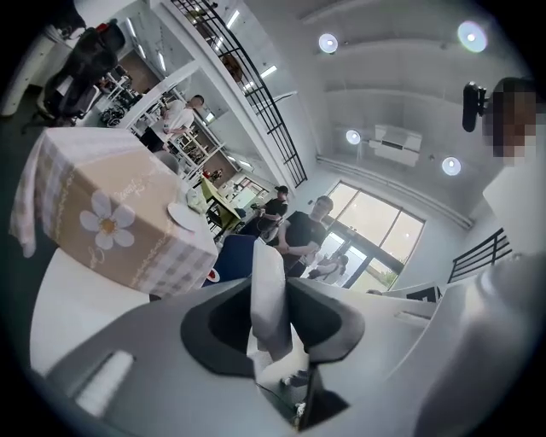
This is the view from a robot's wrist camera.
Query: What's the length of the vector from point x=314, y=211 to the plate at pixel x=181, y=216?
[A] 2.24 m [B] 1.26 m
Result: B
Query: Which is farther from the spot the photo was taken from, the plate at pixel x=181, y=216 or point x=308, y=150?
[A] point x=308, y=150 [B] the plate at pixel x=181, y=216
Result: A
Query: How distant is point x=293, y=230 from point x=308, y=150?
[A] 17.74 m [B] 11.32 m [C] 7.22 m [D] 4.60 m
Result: D
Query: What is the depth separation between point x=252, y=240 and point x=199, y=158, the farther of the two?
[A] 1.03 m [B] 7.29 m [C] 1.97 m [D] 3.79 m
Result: C
